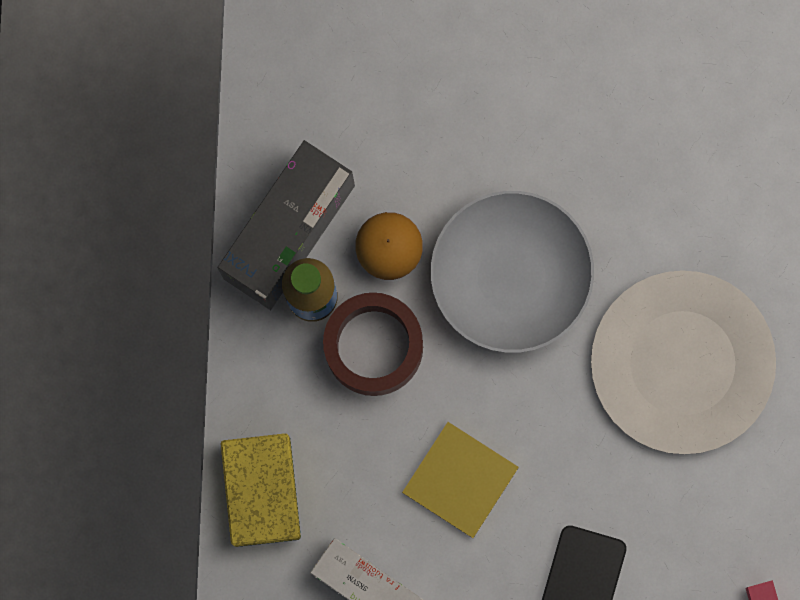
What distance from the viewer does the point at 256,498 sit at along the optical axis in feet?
10.69

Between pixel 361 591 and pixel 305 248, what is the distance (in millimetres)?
362

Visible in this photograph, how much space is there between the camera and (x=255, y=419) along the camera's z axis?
330.7 centimetres

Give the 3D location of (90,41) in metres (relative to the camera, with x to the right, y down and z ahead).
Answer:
(-0.403, -0.337, 4.079)

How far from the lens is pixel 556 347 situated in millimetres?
3311

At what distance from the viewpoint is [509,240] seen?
332.2 centimetres

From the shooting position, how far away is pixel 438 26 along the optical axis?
11.015 feet

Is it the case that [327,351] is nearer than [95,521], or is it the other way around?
[327,351]

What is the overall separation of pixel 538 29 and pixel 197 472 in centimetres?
92.1

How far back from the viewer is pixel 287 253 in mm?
3234

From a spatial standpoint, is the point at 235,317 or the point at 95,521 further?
the point at 95,521

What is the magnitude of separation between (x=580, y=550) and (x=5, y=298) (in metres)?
1.07

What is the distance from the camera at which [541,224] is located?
3311mm

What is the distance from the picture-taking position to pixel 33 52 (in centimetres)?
407.8

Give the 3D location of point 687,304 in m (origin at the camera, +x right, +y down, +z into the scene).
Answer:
(0.304, 0.005, 3.307)

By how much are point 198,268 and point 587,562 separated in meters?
0.94

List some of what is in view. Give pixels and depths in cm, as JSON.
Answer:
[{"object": "plate", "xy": [683, 362], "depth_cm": 330.2}, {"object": "sponge", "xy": [260, 490], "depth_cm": 326.0}]
